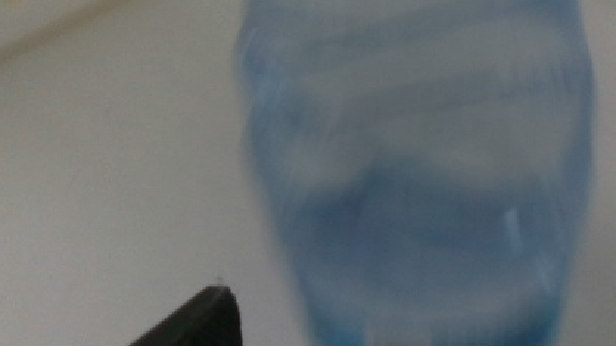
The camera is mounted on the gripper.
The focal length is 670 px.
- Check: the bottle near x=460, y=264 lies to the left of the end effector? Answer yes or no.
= no
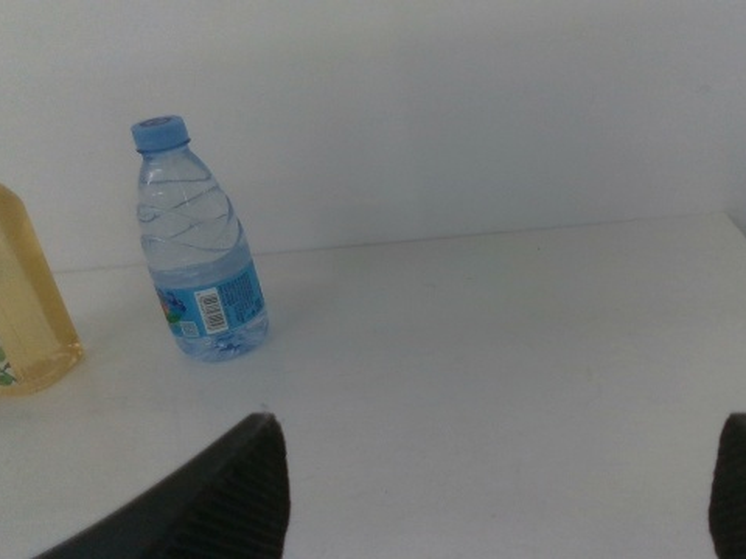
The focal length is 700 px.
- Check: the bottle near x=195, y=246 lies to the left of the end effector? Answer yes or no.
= yes
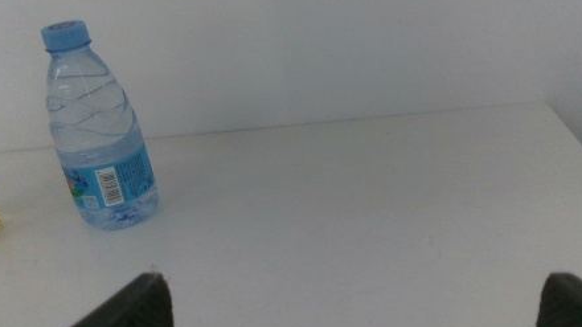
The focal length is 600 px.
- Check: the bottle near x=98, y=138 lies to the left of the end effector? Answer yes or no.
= yes
